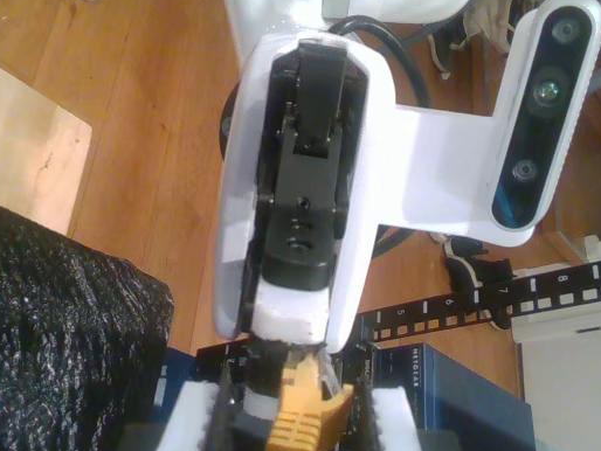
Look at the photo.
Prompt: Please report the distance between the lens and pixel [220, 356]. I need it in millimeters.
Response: 712 mm, roughly.

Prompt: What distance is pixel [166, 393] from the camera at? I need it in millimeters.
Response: Approximately 678 mm.

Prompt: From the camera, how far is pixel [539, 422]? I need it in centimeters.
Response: 333.8 cm from the camera.

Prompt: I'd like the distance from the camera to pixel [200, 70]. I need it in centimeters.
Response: Looks like 236.4 cm.

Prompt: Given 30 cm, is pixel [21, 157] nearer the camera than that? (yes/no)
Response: no

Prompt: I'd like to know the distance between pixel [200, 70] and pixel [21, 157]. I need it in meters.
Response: They're about 1.737 m apart.

